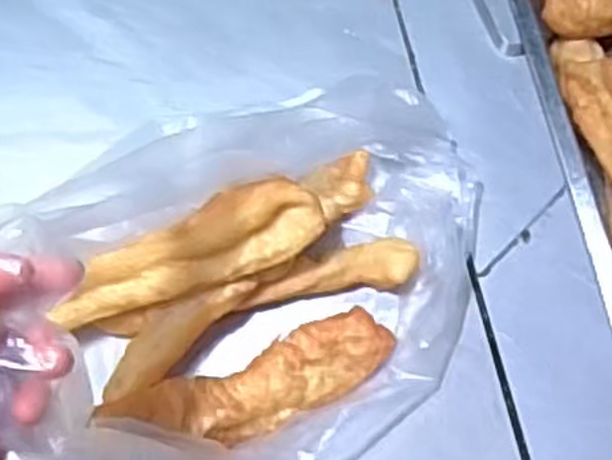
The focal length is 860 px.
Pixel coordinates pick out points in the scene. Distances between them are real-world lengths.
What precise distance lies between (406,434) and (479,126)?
0.700 ft

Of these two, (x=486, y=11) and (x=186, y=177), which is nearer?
(x=186, y=177)

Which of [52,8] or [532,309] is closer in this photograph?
[532,309]

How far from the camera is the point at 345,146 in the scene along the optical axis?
0.539m

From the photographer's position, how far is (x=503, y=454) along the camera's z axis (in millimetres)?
525

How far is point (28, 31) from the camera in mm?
628

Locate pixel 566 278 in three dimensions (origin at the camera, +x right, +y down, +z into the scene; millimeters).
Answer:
(168, 31, 558)

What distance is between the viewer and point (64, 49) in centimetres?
62.3

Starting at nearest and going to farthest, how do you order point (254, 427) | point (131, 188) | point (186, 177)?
point (131, 188)
point (186, 177)
point (254, 427)

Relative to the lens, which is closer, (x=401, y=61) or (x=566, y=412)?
(x=566, y=412)

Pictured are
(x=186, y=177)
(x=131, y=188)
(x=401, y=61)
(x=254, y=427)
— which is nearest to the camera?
(x=131, y=188)

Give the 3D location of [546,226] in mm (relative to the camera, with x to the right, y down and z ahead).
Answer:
(158, -2, 567)

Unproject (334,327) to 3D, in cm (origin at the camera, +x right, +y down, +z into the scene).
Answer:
(1.7, 6.0, 52.9)

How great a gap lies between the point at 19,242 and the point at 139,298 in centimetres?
19.9

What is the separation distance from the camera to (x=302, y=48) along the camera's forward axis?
617 millimetres

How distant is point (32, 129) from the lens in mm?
603

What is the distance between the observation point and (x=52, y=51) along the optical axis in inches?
24.52

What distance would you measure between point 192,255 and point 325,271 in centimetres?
8.8

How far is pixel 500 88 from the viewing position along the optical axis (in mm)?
599

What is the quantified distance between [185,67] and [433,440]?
308 mm

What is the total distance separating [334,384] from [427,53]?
24.6cm

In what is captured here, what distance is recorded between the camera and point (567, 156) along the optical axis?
0.530 metres

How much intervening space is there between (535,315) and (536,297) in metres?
0.012
